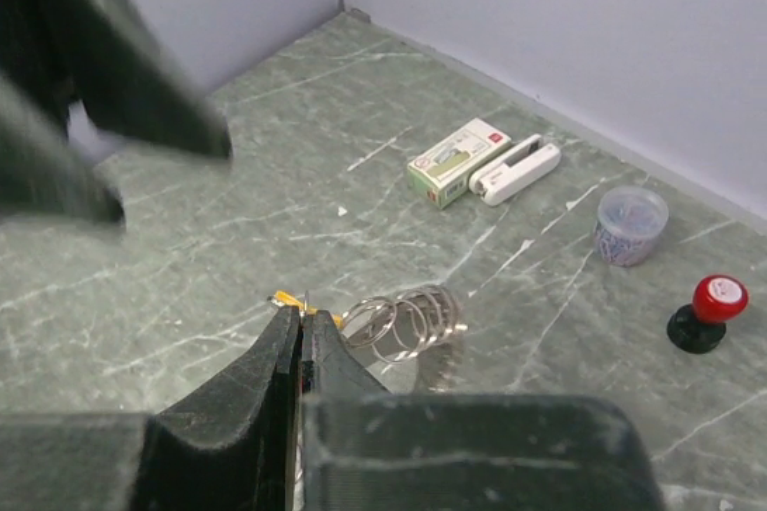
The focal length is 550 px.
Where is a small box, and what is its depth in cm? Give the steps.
Position in the image: (440, 171)
Opposite edges: (417, 192), (501, 130)
Size in the image = sqrt((501 - 417)^2 + (192 - 130)^2) = 104 px
True size: about 11.9 cm
Depth = focal length * true size / size in the image = 550 * 11.9 / 104 = 62.9 cm
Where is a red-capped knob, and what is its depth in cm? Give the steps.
Position in the image: (721, 296)
Opposite edges: (720, 275), (720, 322)
Size in the image = 322 - 275 = 47 px
True size: about 3.7 cm
Depth = focal length * true size / size in the image = 550 * 3.7 / 47 = 43.3 cm
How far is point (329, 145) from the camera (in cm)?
71.8
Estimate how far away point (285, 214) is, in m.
0.66
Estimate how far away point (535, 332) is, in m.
0.52
